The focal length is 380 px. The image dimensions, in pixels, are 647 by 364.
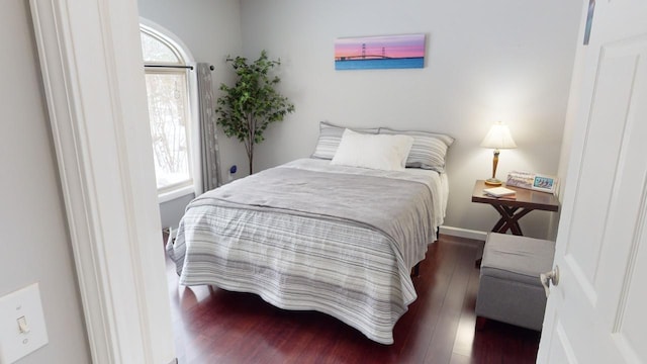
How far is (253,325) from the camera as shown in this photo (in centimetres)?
233

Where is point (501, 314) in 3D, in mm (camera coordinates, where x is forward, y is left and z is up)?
(2184, -1038, -773)

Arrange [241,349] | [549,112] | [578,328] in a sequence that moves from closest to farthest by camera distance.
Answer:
[578,328], [241,349], [549,112]

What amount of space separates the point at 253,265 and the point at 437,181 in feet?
5.62

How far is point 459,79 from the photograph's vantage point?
11.6 ft

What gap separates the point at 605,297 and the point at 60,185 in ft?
3.44

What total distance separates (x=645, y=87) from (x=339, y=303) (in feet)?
5.86

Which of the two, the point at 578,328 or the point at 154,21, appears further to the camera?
the point at 154,21

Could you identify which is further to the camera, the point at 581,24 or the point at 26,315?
the point at 581,24

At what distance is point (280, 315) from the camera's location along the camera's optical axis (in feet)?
7.96

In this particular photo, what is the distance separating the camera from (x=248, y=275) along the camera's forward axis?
2420 mm

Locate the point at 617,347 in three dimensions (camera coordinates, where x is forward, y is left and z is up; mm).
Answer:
(722, -565, -318)

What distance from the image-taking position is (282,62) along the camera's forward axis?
435 centimetres

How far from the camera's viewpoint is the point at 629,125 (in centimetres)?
75

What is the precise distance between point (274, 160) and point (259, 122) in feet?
1.63

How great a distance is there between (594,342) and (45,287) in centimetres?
107

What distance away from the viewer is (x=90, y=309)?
25.0 inches

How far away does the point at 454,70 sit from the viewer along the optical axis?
11.6ft

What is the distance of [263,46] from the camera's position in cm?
443

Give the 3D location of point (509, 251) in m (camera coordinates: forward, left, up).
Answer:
(2.38, -1.17, -0.44)

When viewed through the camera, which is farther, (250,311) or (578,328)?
(250,311)

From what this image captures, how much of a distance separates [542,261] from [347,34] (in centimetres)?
285

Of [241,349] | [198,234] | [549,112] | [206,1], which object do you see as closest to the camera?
[241,349]
